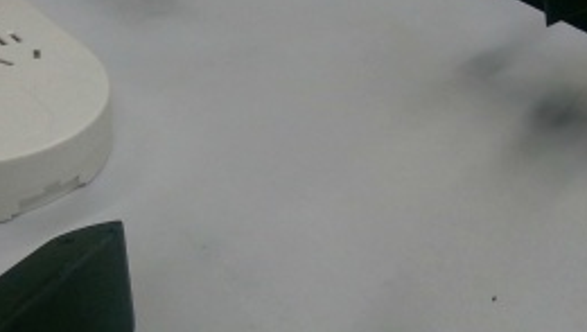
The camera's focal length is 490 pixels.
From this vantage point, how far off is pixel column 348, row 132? About 11.1 in
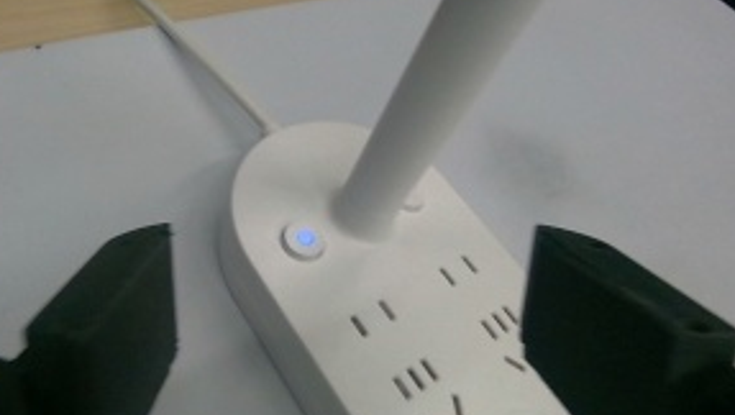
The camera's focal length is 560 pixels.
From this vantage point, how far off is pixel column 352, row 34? About 13.3 in
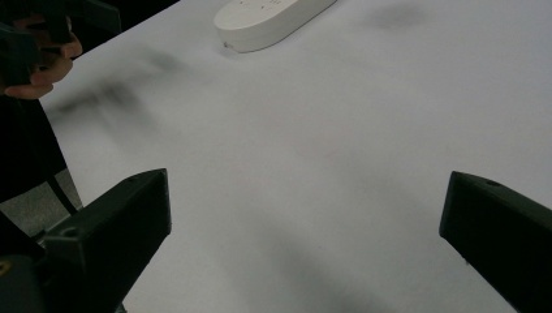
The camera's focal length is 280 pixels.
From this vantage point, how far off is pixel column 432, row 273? About 5.4 in
